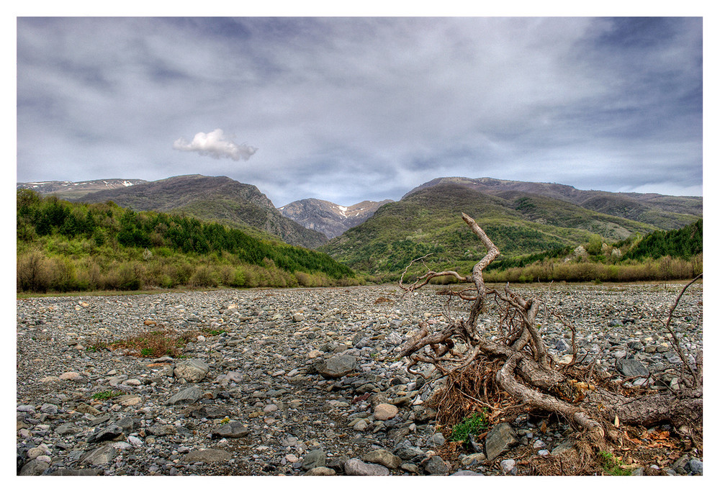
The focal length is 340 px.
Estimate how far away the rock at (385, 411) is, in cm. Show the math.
Endpoints: (373, 412), (397, 412)
Physical size ≈ 37.4 cm
Size in pixels = 397 - 373 = 24 px
Distance from the camera = focal length * physical size / size in pixels = 340 * 37.4 / 24 = 529.8 cm
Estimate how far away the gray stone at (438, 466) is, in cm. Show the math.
Endpoints: (423, 468), (449, 468)
Physical size ≈ 27.4 cm
Size in pixels = 449 - 423 = 26 px
Distance from the camera = focal length * physical size / size in pixels = 340 * 27.4 / 26 = 358.3 cm
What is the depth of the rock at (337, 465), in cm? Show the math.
Endpoints: (327, 461), (347, 461)
Physical size ≈ 22.4 cm
Size in pixels = 347 - 327 = 20 px
Distance from the camera = focal length * physical size / size in pixels = 340 * 22.4 / 20 = 380.8 cm
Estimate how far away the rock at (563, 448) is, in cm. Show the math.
Endpoints: (552, 456), (573, 440)
Physical size ≈ 26.3 cm
Size in pixels = sqrt((573 - 552)^2 + (456 - 440)^2) = 26 px
Distance from the camera = focal length * physical size / size in pixels = 340 * 26.3 / 26 = 343.9 cm
